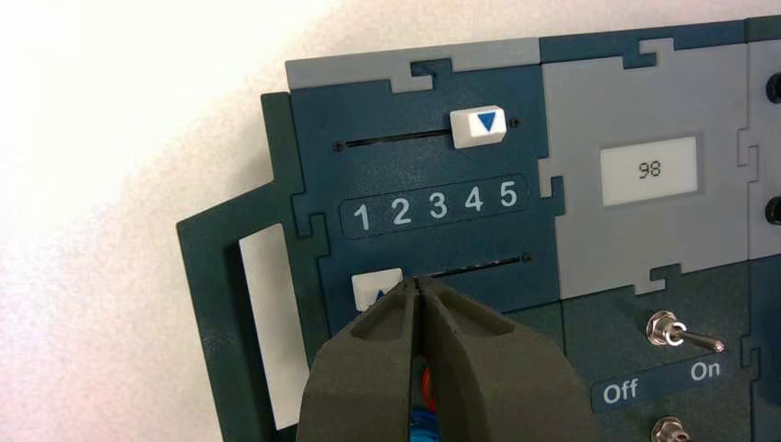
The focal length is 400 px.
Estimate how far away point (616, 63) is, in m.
0.162
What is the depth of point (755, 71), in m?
0.174
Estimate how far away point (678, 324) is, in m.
0.175
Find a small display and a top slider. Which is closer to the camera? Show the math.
Small display: at (648, 169), depth ≈ 17.1 cm
Top slider: at (479, 124), depth ≈ 13.9 cm
Compare the depths: 13.9 < 17.1
Closer: top slider
